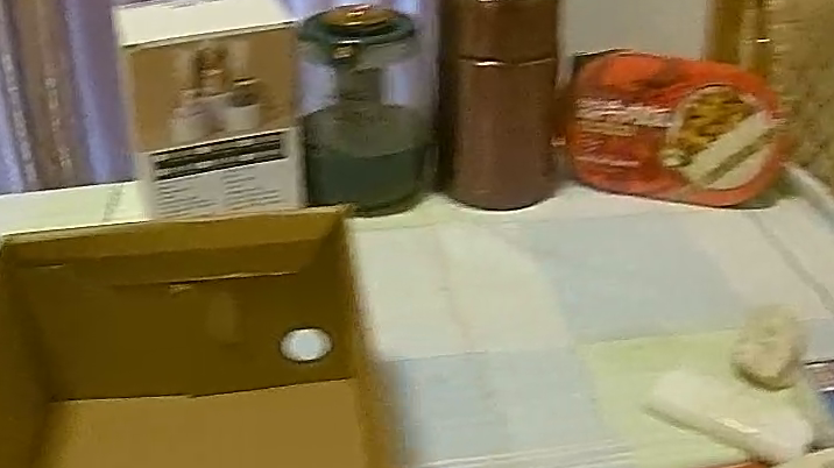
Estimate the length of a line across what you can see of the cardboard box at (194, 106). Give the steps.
Physical size ~ 13.1 cm
Opposite edges: (129, 115), (297, 94)
Apparent size = sqrt((297 - 129)**2 + (115 - 94)**2) = 169 px
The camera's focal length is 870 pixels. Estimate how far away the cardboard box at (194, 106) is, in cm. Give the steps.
Distance = focal length * physical size / apparent size = 870 * 13.1 / 169 = 67.4 cm
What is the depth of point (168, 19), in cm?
62.7
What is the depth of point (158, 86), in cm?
61.4
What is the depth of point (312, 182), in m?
0.728
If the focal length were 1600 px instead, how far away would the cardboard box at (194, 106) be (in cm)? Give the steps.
Distance = focal length * physical size / apparent size = 1600 * 13.1 / 169 = 124.0 cm
